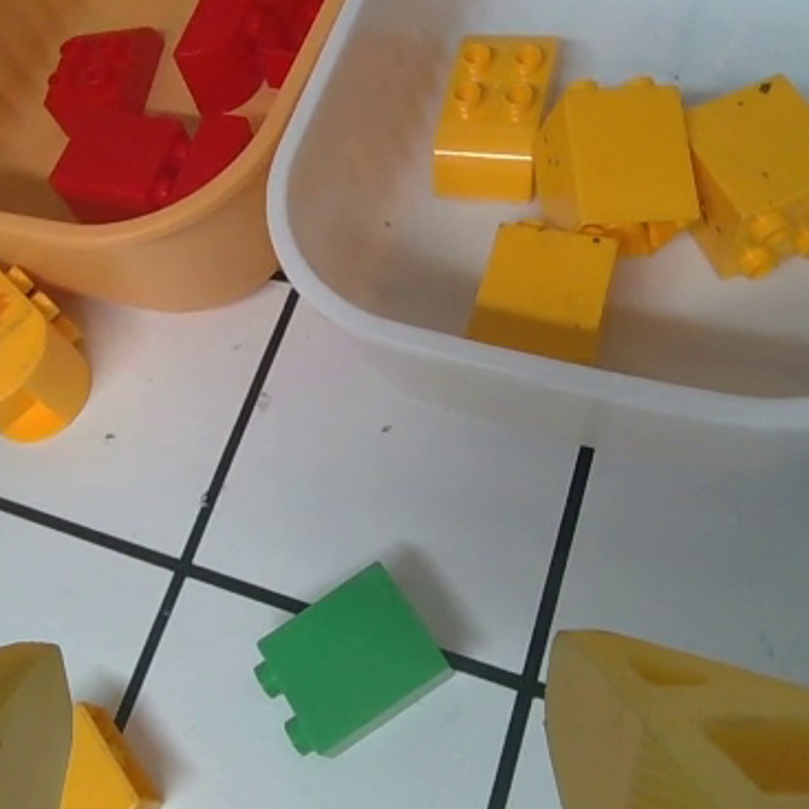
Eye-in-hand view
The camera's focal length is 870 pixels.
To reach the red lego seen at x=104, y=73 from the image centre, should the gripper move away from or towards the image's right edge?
Away from.
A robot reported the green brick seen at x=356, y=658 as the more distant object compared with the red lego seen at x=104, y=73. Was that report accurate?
No.
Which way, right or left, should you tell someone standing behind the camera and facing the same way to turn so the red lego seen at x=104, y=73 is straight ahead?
Left.
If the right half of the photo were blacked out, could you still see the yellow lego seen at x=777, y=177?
No.
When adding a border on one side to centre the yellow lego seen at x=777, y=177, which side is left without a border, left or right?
Left.
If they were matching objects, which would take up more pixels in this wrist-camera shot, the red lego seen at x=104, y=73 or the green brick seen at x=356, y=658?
The green brick.
